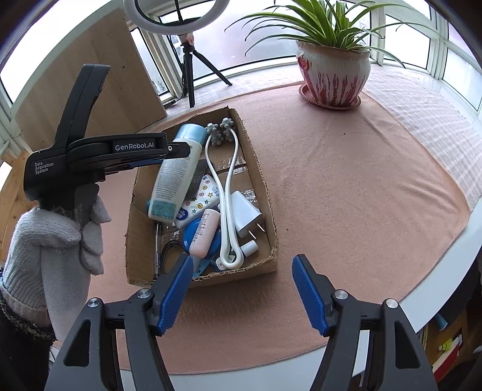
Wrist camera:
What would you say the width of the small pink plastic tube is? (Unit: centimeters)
2.0 centimeters.
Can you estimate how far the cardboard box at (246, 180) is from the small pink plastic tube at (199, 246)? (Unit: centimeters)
12.6 centimeters.
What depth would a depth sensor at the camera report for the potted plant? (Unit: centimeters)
21.2 centimeters.
